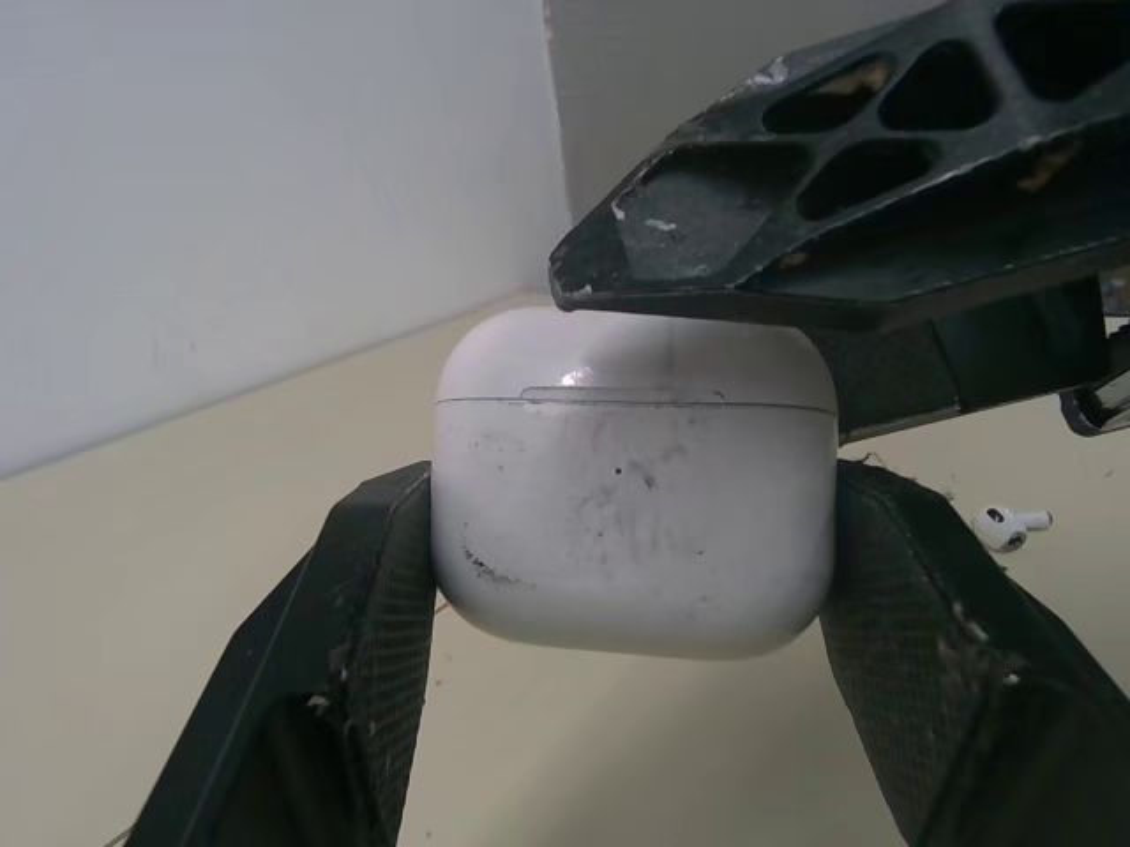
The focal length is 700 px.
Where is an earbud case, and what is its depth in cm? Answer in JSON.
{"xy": [634, 477], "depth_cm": 8.0}
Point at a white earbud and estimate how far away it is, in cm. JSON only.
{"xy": [1012, 521], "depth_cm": 27.6}
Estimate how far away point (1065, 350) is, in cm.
10.3
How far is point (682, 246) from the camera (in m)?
0.067
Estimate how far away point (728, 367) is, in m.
0.081
